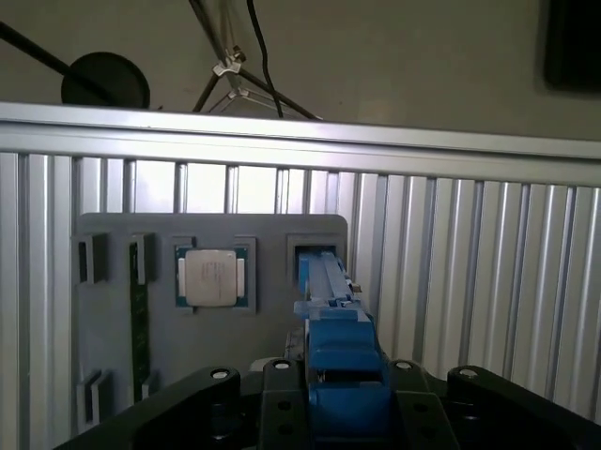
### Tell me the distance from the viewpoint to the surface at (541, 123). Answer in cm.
It's 114.9 cm away.

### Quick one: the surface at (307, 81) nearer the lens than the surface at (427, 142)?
Nope

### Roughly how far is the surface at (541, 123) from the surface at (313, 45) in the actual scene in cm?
roughly 75.6 cm

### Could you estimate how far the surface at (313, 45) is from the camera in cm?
109.2 cm or so.

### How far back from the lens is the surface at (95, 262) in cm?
26.2 cm or so.

